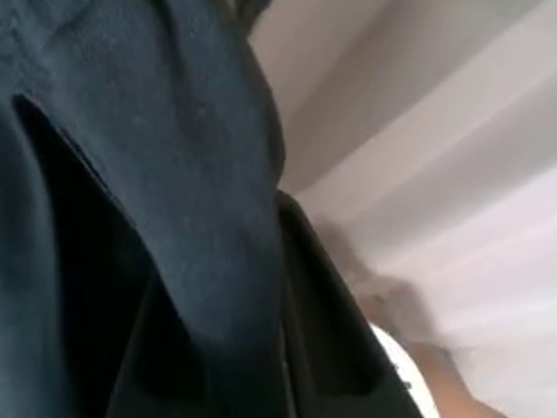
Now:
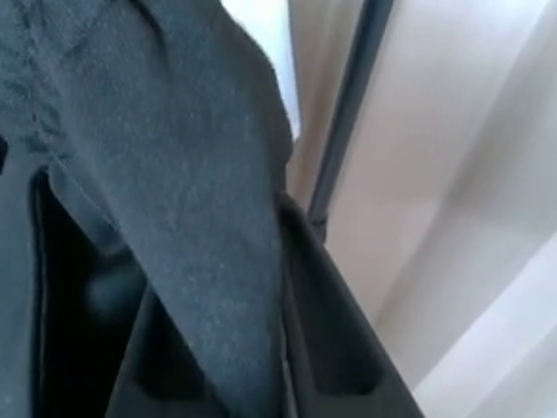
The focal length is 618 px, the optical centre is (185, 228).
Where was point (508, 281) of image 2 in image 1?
[444, 78]
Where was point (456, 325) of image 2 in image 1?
[381, 117]
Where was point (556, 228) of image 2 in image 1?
[508, 27]
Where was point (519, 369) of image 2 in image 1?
[428, 167]
